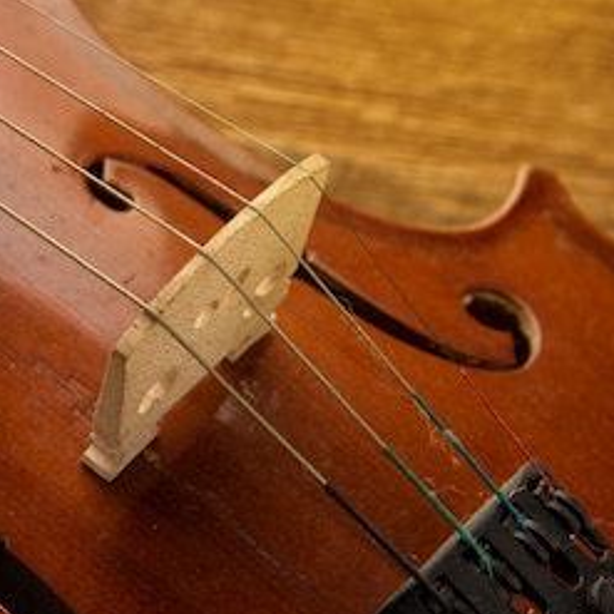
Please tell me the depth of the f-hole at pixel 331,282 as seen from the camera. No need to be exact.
approx. 31 cm
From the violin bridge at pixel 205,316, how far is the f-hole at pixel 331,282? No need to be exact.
approx. 3 cm
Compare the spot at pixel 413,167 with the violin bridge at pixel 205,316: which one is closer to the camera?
the violin bridge at pixel 205,316
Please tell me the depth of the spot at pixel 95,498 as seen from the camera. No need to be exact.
approx. 30 cm
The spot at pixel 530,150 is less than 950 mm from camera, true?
yes
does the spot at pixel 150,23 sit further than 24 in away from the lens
no
